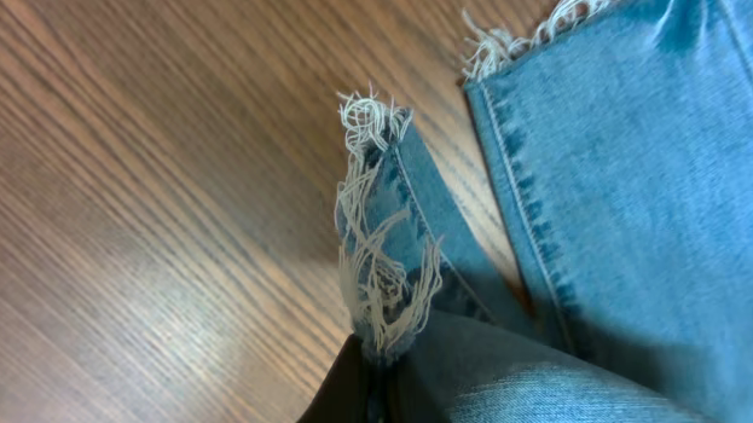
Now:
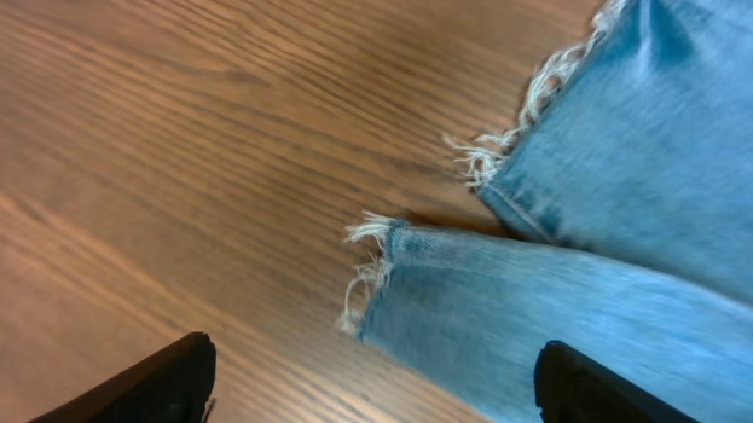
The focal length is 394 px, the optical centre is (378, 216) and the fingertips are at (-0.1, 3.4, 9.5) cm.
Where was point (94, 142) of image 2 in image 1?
out of view
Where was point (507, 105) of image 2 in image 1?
[528, 12]
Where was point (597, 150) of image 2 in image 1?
[584, 94]
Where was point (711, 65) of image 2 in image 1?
[697, 64]
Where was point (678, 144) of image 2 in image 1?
[642, 120]
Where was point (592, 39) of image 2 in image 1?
out of view
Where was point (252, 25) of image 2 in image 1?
out of view
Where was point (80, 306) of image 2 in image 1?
out of view
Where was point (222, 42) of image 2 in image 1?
out of view
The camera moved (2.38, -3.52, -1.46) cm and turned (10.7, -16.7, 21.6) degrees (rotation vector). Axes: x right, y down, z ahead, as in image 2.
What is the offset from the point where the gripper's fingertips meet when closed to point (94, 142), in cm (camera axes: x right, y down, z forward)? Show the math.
Same point in image 1: out of view, so can't triangulate
Depth ≈ 21.6 cm
Right of the camera ≈ -15.8 cm
Down from the camera ≈ -4.1 cm
Offset = (right, down, depth) - fingertips = (-15.8, -4.1, 21.6) - (-0.1, 3.4, 9.5) = (-15.7, -7.5, 12.1) cm
Between the fingers? no
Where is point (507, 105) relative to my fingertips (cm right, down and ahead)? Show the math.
Same point in image 1: (528, 12)
Lens distortion: small
Corrected for the turn = (528, 12) rotated by (-10.7, 16.7, -21.6) degrees = (573, 14)
Shift in y = 14 - 105 = -91 px
Pixels from centre = 14 - 216 = -202 px
Depth = (focal length * move down - pixels from centre * move ahead) / shift = (394 * (-3.52) - (-202) * (-1.46)) / (-91) = (-1386.88 - 294.92) / (-91) = -1681.8 / (-91) = 18.5 cm
Right of the camera = (x - centre x) * depth / focal length = (507 - 378) * 18.5 / 394 = 6.1 cm
Down from the camera = (y - centre y) * depth / focal length = (105 - 216) * 18.5 / 394 = -5.2 cm
Offset = (right, down, depth) - fingertips = (6.1, -5.2, 18.5) - (-0.1, 3.4, 9.5) = (6.2, -8.6, 9.0) cm
Between the fingers? no
